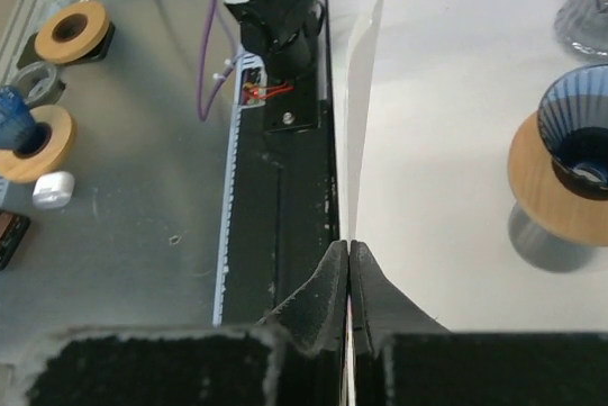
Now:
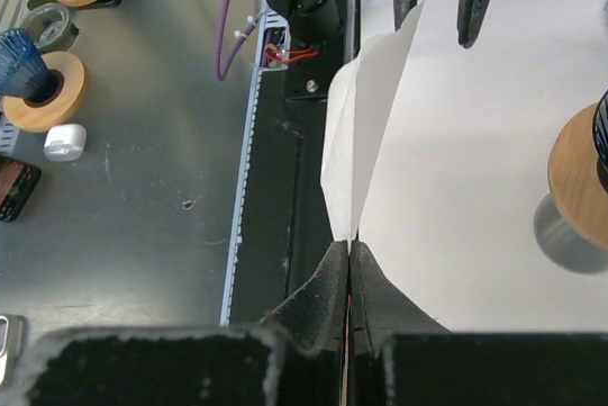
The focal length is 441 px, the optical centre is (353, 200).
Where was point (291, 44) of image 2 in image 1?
[267, 81]
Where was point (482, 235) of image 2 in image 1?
[460, 245]
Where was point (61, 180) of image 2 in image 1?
[49, 227]
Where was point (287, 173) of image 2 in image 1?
[269, 202]
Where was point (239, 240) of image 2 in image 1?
[226, 269]
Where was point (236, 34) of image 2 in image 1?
[215, 76]
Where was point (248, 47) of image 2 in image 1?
[227, 88]
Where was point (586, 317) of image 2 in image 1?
[566, 315]
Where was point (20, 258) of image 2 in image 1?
[10, 306]
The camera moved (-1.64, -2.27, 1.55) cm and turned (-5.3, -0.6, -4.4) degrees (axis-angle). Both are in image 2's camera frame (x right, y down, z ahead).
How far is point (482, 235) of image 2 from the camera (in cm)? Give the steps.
In image 1: (460, 245)
Lens distortion: small
Corrected for the turn = (460, 245) rotated by (5.3, 0.6, 4.4) degrees = (462, 212)
Shift in y = 212 - 235 = -23 px
Pixels from centre = 212 - 200 = 12 px
Depth = (focal length · move down - pixels from centre · move ahead) / shift = (441 · (-2.27) - 12 · 1.55) / (-23) = (-1001.07 - 18.6) / (-23) = -1019.67 / (-23) = 44.3 cm
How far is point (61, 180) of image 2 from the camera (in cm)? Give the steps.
In image 1: (49, 227)
Lens distortion: small
Corrected for the turn = (49, 227) rotated by (5.3, 0.6, 4.4) degrees = (56, 163)
Shift in y = 163 - 180 = -17 px
Pixels from centre = 163 - 200 = -37 px
Depth = (focal length · move down - pixels from centre · move ahead) / shift = (441 · (-2.27) - (-37) · 1.55) / (-17) = (-1001.07 - (-57.35)) / (-17) = -943.72 / (-17) = 55.5 cm
